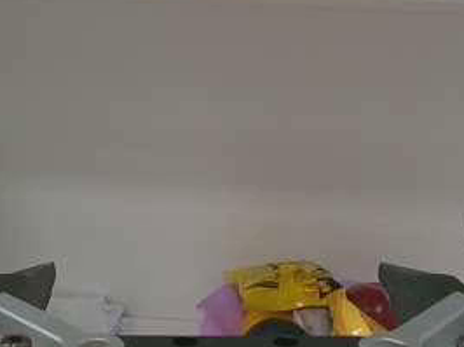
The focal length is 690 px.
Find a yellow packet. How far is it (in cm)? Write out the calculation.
Location: (272, 288)
Endpoints: (239, 291), (334, 280)
Span in the image = √((334 − 239)² + (291 − 280)²) = 96 px
Real span ≈ 8.5 cm
Depth = focal length × real span / span in the image = 690 × 8.5 / 96 = 61.1 cm
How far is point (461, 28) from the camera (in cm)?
65.3
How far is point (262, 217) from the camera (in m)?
0.69
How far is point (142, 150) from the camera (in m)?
0.69
